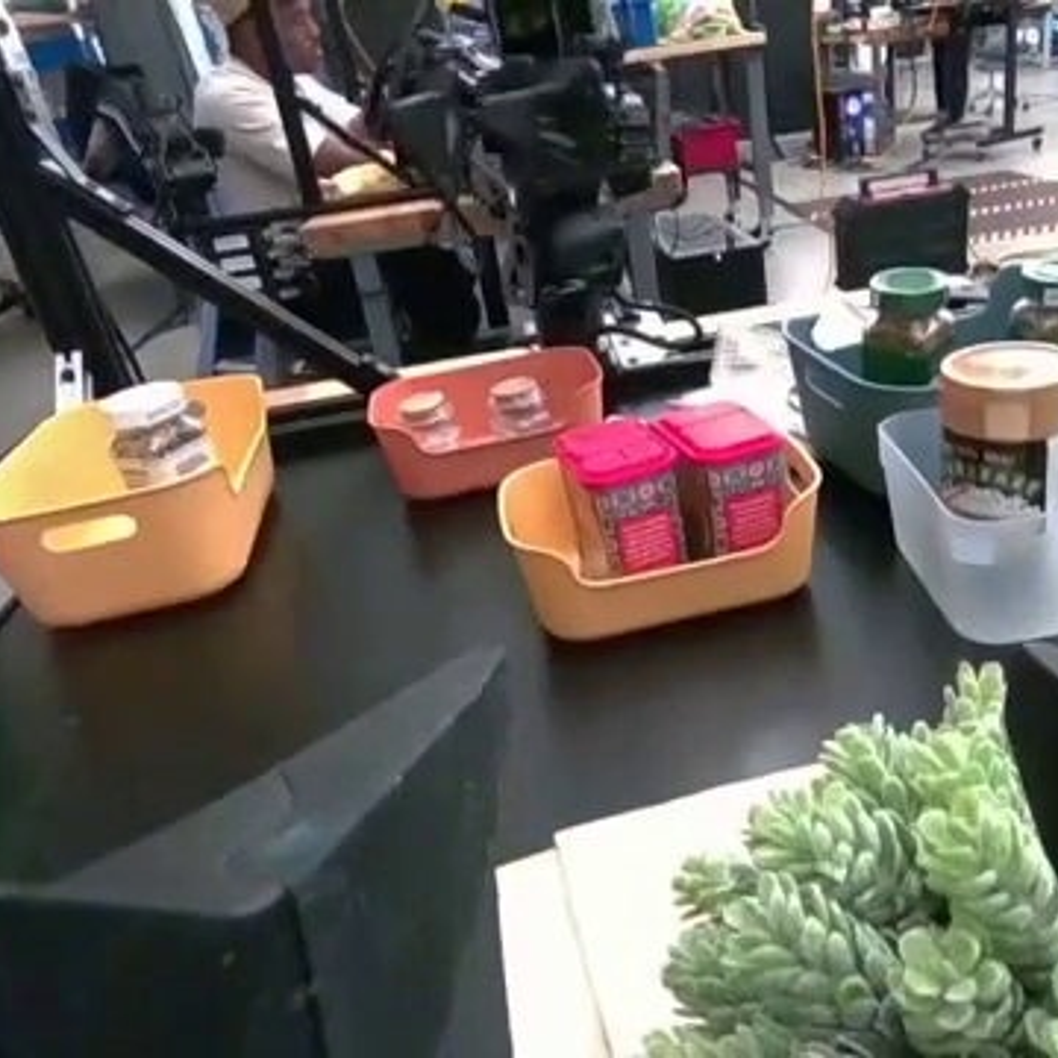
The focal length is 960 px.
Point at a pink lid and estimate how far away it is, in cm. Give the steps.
Location: (615, 454)
Endpoints: (562, 465), (661, 440)
Size in the image = sqrt((661 - 562)**2 + (465 - 440)**2) = 102 px
Actual size ~ 4.9 cm
Distance from the camera = focal length * actual size / size in the image = 960 * 4.9 / 102 = 46.1 cm
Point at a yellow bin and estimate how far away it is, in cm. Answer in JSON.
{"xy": [104, 548], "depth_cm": 52.0}
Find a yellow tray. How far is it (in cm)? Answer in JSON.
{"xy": [589, 606], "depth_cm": 44.9}
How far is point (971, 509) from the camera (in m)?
0.424
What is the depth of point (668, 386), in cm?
77.6
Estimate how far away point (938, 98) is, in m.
4.853
